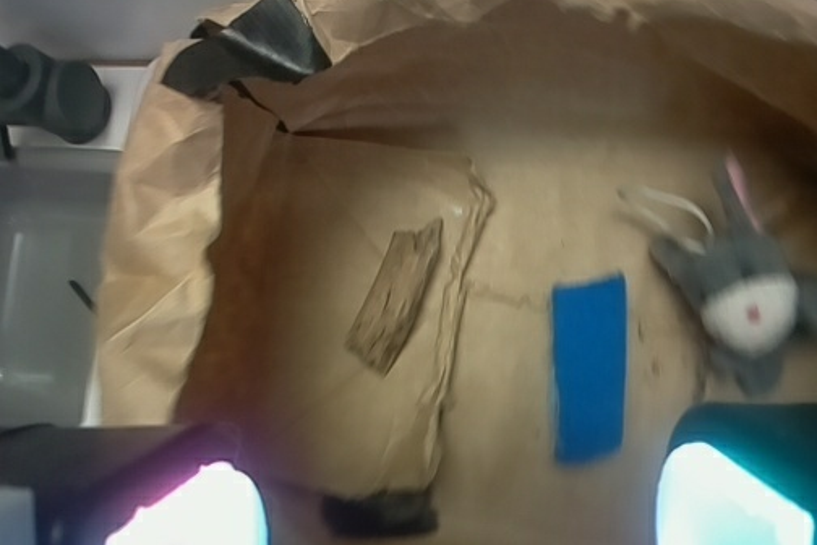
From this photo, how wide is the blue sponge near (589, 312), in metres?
Close to 0.027 metres.

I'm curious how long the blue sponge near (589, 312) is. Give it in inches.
Roughly 2.6 inches at its longest.

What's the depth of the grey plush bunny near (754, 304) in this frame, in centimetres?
Depth: 16.1 centimetres.

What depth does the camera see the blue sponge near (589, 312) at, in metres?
I'd say 0.206 metres.

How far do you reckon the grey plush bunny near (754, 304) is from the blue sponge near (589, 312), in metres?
Estimated: 0.059 metres.

